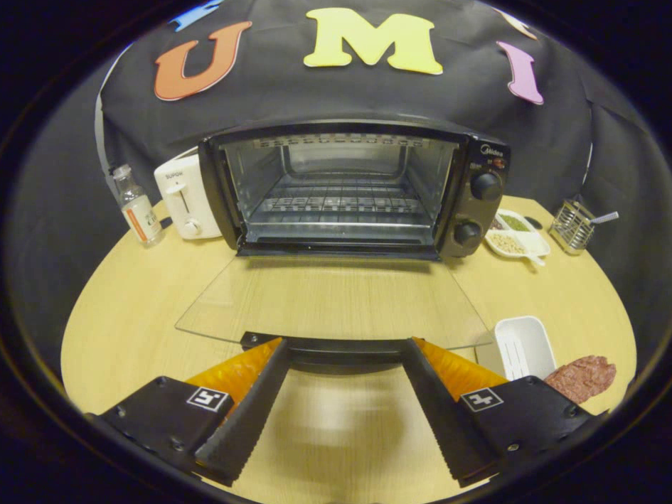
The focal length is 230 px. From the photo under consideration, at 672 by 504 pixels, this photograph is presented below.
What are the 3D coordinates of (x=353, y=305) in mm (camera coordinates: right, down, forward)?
(20, 69, 251)

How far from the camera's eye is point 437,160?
240 millimetres

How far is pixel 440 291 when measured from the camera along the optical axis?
26.2 cm

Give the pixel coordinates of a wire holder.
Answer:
(572, 226)

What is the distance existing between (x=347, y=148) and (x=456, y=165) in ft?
0.842

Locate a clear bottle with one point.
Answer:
[137, 204]

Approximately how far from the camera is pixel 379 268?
0.298 metres

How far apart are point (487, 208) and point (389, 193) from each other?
0.180m

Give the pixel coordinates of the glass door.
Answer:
[332,297]

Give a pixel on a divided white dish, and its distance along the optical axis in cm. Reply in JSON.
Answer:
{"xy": [518, 237], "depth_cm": 32.0}

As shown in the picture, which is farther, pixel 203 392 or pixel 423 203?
pixel 423 203

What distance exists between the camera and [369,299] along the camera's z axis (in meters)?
0.257

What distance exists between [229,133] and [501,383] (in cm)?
31.3

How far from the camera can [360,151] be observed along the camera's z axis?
0.399 meters

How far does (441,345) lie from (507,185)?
0.670 m

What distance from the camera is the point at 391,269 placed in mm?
296

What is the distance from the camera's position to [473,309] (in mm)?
233

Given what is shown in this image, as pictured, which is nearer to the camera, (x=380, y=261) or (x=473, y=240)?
(x=473, y=240)

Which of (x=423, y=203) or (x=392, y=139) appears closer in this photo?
(x=392, y=139)

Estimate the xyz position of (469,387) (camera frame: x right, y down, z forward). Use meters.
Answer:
(0.059, 0.071, 0.072)

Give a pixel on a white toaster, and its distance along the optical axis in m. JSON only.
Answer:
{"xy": [186, 198], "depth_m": 0.289}

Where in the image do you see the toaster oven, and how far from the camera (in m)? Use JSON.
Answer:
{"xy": [354, 190], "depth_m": 0.380}

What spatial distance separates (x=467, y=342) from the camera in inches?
7.77
